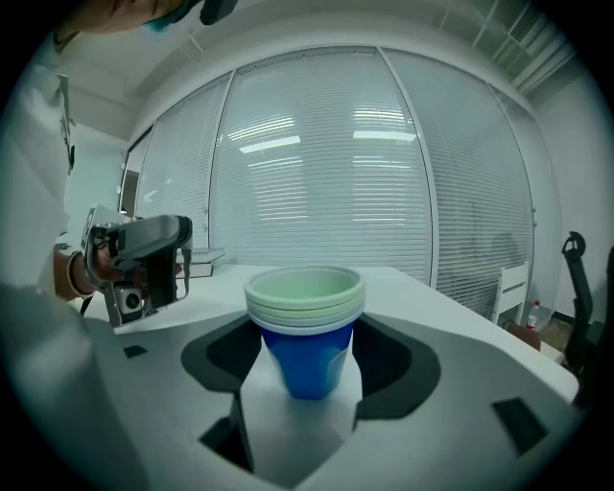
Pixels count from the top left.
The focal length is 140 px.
Prompt: Give the pixel coordinates of any cups. If it isn't there, say none.
Response: (308, 322)

